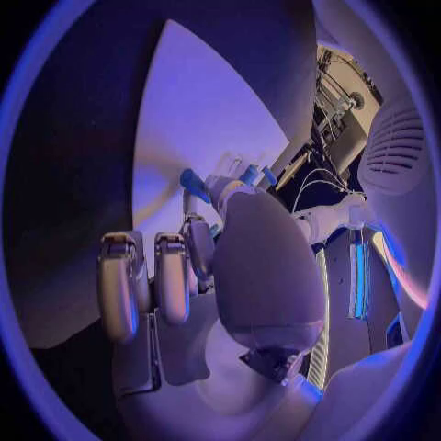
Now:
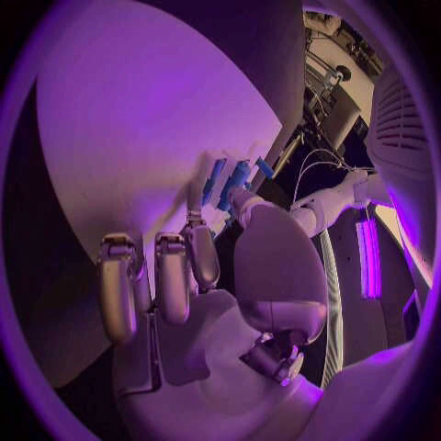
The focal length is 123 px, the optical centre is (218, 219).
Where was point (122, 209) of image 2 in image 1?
[166, 178]
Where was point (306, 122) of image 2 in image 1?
[313, 142]
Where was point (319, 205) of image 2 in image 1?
[315, 219]
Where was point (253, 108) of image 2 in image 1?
[265, 126]
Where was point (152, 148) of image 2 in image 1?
[198, 141]
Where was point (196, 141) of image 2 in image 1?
[223, 143]
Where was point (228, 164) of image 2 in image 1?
[241, 165]
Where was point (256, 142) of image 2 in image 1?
[265, 153]
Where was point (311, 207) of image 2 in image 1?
[308, 219]
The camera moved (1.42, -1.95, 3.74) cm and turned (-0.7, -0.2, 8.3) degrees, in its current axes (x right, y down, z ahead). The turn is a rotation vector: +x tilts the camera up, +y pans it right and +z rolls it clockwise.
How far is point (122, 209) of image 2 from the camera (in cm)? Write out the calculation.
Match in image 1: (166, 178)
Lens distortion: too large to triangulate
Estimated depth ≈ 7.0 cm
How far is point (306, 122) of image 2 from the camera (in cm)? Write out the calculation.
Match in image 1: (313, 142)
Lens distortion: too large to triangulate
Estimated depth ≈ 52.8 cm
